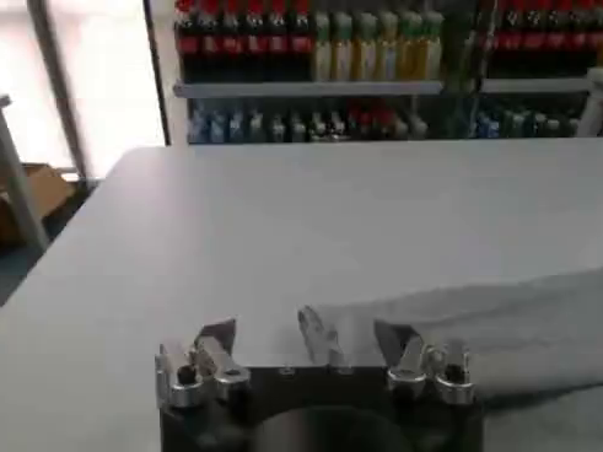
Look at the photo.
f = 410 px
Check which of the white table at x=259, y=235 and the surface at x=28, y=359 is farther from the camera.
The white table at x=259, y=235.

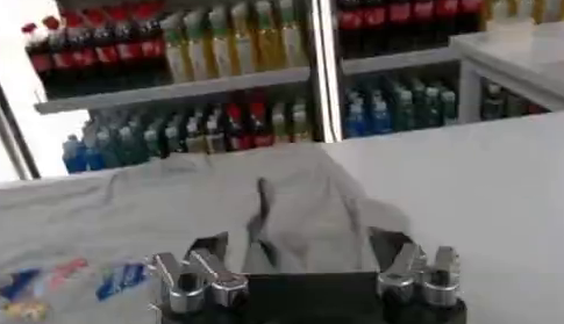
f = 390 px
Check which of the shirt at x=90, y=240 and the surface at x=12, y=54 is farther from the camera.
The surface at x=12, y=54.

